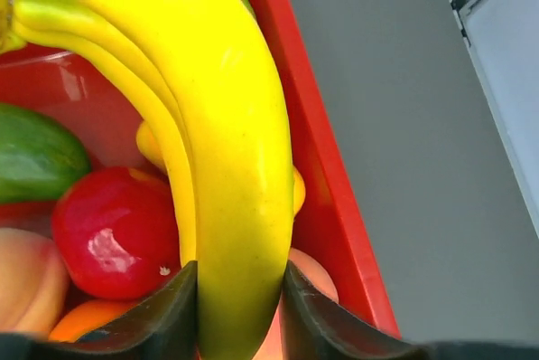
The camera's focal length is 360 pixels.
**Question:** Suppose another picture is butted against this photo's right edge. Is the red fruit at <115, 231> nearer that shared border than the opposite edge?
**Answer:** No

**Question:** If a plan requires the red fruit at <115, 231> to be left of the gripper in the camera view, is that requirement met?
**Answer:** Yes

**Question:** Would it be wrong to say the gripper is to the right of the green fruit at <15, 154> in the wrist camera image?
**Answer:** No

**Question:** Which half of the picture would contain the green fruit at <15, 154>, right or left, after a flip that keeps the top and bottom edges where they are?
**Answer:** Right

